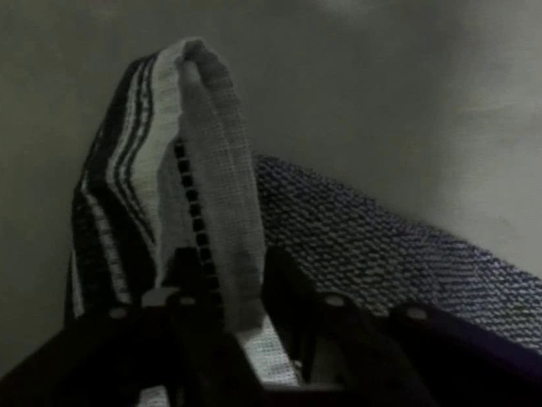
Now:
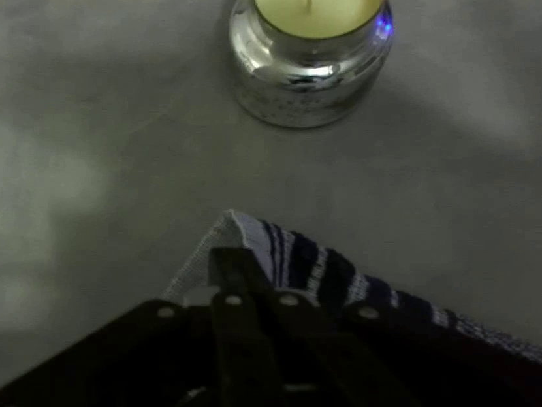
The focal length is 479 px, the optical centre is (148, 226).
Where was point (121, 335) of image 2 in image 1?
on the gripper
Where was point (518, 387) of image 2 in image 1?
on the gripper
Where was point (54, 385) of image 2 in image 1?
on the gripper
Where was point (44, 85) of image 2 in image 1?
out of view
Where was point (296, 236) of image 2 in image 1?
moved
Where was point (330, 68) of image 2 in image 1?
out of view
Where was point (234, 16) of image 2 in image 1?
out of view
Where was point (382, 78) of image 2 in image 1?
out of view
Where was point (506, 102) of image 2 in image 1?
out of view
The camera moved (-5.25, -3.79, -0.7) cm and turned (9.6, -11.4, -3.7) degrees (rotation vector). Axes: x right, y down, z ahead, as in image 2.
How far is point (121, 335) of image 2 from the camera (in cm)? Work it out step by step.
Same point in image 1: it moves with the camera, so can't triangulate
Depth by eye ≈ 11.0 cm
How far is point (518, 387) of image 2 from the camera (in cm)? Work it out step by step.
Same point in image 1: it moves with the camera, so can't triangulate
Depth by eye ≈ 9.4 cm
